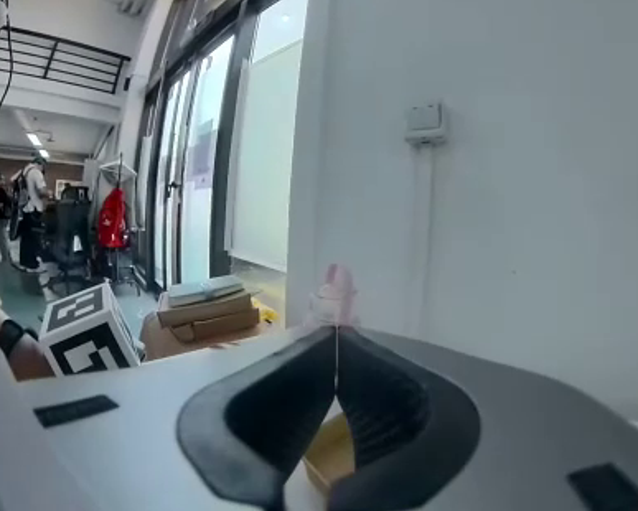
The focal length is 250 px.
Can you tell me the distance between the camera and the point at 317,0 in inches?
21.70

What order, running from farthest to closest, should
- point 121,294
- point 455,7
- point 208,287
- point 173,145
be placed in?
point 121,294 → point 173,145 → point 208,287 → point 455,7

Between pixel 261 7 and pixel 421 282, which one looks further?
pixel 261 7

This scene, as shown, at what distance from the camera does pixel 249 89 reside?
1.375 m

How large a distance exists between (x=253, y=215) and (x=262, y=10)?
1.545 meters

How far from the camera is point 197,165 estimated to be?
5.991 ft

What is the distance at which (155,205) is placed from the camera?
8.490 feet

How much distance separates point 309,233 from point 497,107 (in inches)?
20.87

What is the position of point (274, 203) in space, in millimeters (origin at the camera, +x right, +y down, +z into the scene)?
(-238, -269, 1289)

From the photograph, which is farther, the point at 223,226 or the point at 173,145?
the point at 173,145

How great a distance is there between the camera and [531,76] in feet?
0.978

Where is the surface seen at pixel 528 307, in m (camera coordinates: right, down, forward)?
(0.376, 0.112, 0.374)

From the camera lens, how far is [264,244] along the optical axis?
4.533 feet

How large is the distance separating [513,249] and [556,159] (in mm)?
186

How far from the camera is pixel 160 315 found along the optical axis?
614 millimetres

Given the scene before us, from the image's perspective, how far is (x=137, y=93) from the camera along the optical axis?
285.6 centimetres

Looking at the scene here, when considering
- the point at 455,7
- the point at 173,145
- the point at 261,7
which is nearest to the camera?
the point at 455,7

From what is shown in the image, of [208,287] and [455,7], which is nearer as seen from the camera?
[455,7]

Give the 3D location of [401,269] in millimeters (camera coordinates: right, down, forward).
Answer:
(178, 34, 531)

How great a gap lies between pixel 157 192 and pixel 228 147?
1625 mm

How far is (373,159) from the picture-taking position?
539 mm

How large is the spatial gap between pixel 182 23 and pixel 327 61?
3.640 m

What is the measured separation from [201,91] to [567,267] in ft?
8.311
